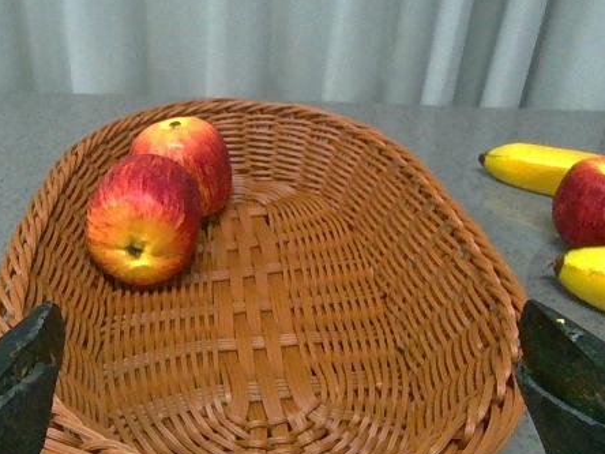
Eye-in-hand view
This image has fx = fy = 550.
What forward advance puts the fingertips level with the apple basket @ column 320, row 368? Answer: 114 millimetres.
on the wrist cam picture how far up or down is the apple basket @ column 320, row 368 from where the fingers aim Answer: 140 millimetres down.
Do we move right or left to line up with the apple basket @ column 320, row 368? Answer: Right.
